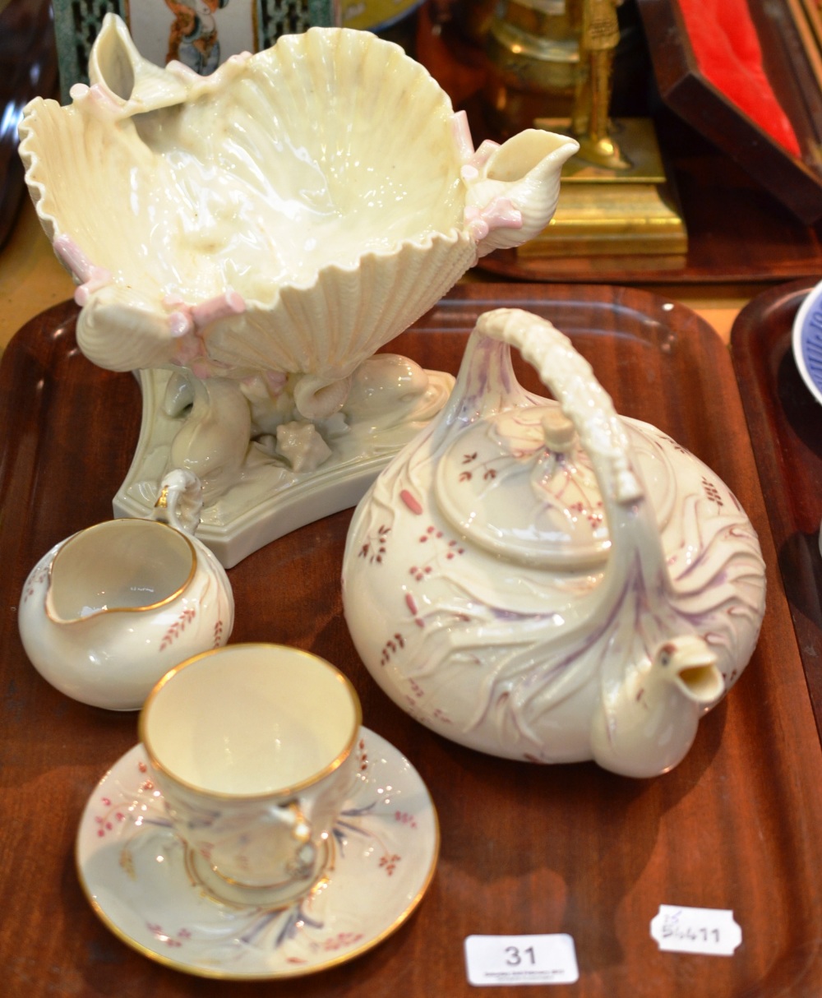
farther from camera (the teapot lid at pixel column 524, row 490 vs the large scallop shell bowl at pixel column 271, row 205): The large scallop shell bowl
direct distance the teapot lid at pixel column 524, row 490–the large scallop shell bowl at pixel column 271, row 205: 27 cm
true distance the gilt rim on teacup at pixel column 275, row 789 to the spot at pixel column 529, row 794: 12 cm
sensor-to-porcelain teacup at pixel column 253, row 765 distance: 69 cm
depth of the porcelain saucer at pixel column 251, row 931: 64 cm
